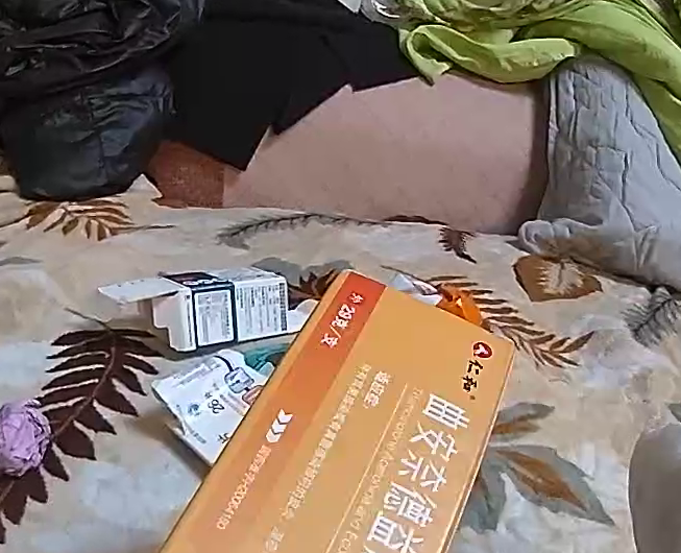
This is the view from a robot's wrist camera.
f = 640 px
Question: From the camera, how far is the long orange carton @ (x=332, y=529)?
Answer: 0.105 m

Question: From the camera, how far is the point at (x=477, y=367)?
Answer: 0.139 m

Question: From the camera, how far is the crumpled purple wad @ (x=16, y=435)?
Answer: 0.229 m

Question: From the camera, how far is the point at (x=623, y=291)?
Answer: 0.670 m

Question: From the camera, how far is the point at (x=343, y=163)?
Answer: 0.723 m

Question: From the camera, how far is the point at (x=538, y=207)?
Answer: 0.822 m

